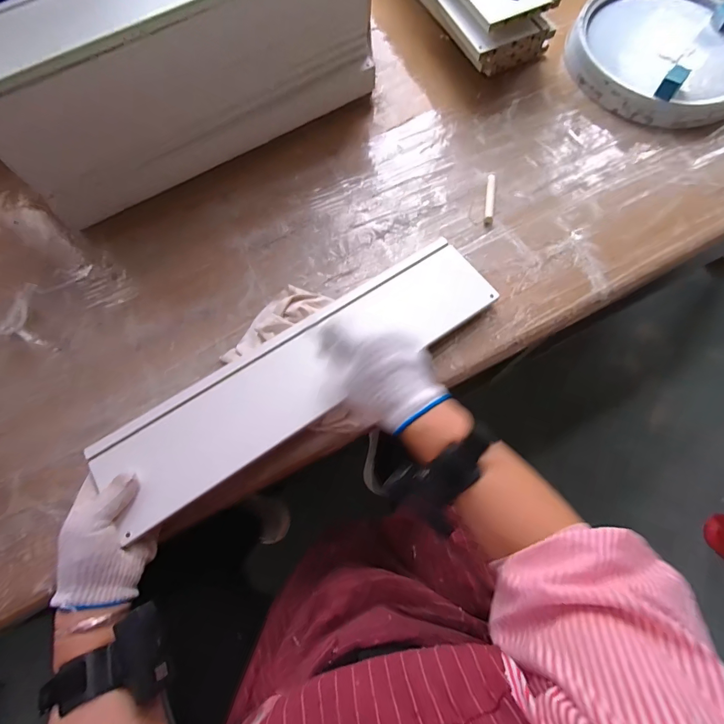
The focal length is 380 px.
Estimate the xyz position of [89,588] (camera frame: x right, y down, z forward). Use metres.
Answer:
(-0.257, 0.214, 0.356)

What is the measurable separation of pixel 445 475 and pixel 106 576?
34.0 centimetres

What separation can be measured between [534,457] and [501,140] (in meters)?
1.033

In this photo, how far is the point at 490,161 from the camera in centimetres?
58.5

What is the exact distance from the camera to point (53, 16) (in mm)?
454

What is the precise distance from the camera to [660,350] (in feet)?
4.578

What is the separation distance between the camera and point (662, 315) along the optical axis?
1.311 metres

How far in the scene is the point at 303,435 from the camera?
449 mm

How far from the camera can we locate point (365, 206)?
0.569 meters

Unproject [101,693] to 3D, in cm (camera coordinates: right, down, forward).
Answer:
(-22.2, 28.2, 32.1)

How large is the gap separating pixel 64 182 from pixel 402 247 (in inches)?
18.39

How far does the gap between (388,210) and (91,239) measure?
1.457ft

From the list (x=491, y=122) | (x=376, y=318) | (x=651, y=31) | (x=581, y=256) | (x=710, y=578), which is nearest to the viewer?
(x=376, y=318)

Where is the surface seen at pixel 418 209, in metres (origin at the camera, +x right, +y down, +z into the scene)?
(0.084, -0.227, 0.562)

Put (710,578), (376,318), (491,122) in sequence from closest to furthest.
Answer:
(376,318) < (491,122) < (710,578)

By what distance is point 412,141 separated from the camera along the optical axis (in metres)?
0.602

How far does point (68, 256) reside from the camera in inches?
22.06

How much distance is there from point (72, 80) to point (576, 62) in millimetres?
745

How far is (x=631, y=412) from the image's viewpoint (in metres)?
1.236

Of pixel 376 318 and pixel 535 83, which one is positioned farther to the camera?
pixel 535 83

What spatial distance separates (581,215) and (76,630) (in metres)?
0.774

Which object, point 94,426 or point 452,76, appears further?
point 452,76

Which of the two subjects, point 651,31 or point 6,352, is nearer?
point 6,352
